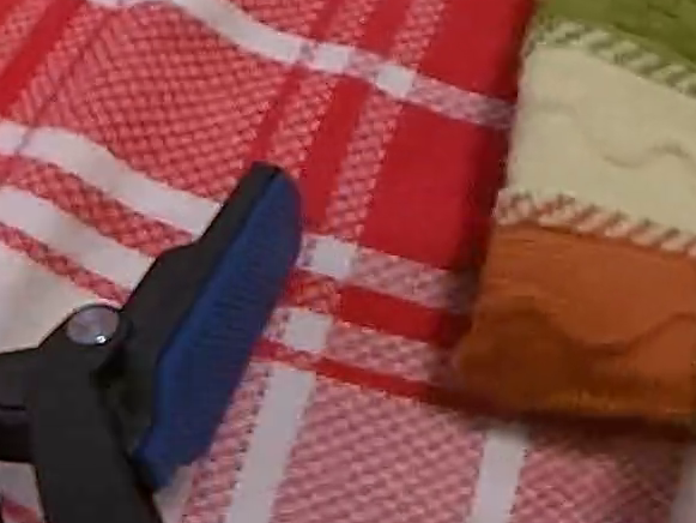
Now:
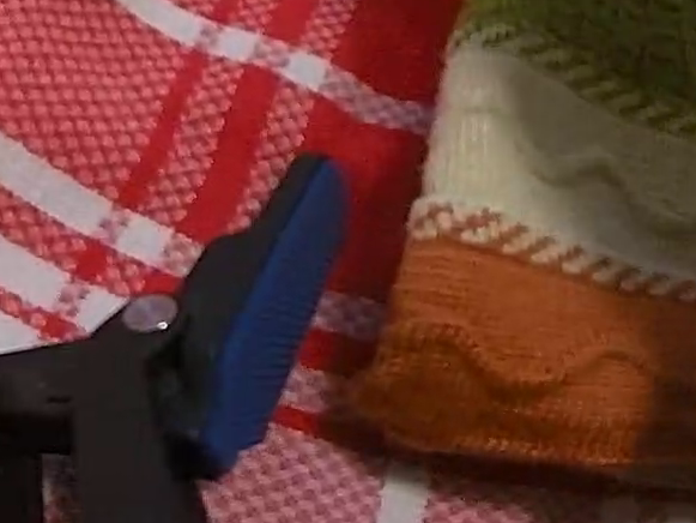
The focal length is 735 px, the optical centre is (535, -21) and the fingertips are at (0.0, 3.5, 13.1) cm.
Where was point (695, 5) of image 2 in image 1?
out of view
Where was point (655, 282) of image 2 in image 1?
out of view
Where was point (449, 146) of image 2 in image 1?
[526, 140]
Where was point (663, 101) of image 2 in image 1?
out of view
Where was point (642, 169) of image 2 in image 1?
out of view
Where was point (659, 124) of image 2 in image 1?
out of view
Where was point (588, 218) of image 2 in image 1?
[658, 194]
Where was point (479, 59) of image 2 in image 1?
[551, 57]
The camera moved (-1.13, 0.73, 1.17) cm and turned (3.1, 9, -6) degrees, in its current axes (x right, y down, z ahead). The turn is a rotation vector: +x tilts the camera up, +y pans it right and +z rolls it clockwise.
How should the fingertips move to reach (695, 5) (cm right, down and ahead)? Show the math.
Same point in image 1: out of view, so can't triangulate
Depth by eye ≈ 15.5 cm
Right of the camera = (x − centre x) × depth ÷ focal length = (695 − 535) × 15.5 ÷ 735 = 3.4 cm
Down from the camera = (y − centre y) × depth ÷ focal length = (5 − (-21)) × 15.5 ÷ 735 = 0.5 cm
From the fingertips = (right, down, depth) − fingertips = (3.4, 0.5, 15.5) − (0.0, 3.5, 13.1) = (3.4, -3.0, 2.4) cm
Between the fingers? no
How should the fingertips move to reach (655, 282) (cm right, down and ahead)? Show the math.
Same point in image 1: out of view, so can't triangulate
Depth by eye ≈ 11.3 cm
Right of the camera ≈ 2.0 cm
Down from the camera ≈ 5.0 cm
From the fingertips = (right, down, depth) − fingertips = (2.0, 5.0, 11.3) − (0.0, 3.5, 13.1) = (2.0, 1.5, -1.8) cm
Between the fingers? maybe
